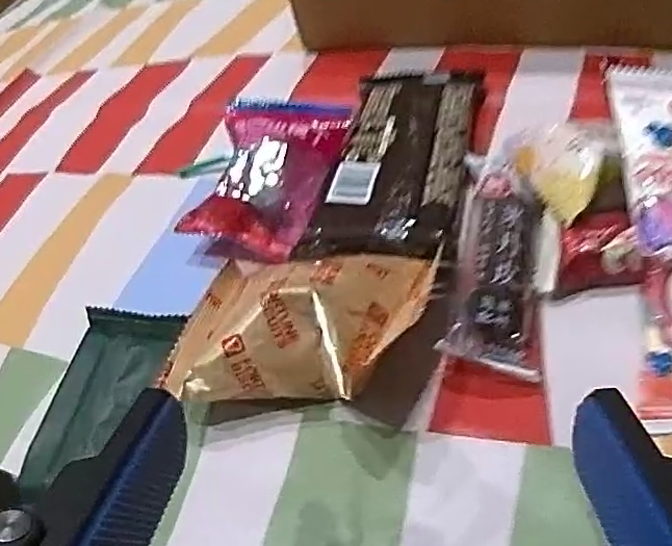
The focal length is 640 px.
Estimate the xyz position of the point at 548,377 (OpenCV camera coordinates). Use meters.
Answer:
(0.066, 0.033, 0.192)

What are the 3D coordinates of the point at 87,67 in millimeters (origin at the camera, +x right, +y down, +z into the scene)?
(-191, -153, 445)

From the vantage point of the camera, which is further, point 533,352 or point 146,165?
point 146,165

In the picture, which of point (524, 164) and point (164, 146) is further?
point (164, 146)

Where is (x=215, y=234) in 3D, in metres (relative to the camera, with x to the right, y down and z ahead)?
(-0.048, -0.015, 0.252)

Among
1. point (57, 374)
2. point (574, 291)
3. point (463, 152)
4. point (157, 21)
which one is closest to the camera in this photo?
point (574, 291)

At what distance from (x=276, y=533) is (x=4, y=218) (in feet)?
0.801

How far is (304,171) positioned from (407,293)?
0.084 m

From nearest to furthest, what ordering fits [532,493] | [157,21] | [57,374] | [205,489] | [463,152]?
[532,493], [205,489], [57,374], [463,152], [157,21]

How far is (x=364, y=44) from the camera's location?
356 millimetres

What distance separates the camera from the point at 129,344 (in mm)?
227

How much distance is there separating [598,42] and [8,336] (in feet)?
1.081

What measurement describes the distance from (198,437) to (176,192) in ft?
0.448

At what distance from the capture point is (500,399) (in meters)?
0.191

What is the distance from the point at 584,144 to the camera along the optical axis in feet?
0.699

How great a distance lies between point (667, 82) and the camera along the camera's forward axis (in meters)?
0.206

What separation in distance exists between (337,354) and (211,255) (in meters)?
0.109

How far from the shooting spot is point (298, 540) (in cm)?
17.4

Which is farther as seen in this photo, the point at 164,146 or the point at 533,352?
the point at 164,146

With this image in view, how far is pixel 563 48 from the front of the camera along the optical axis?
1.049ft

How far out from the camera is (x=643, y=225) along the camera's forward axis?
18.7 cm

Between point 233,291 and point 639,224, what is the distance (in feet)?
0.457

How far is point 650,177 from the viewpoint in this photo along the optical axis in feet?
0.628
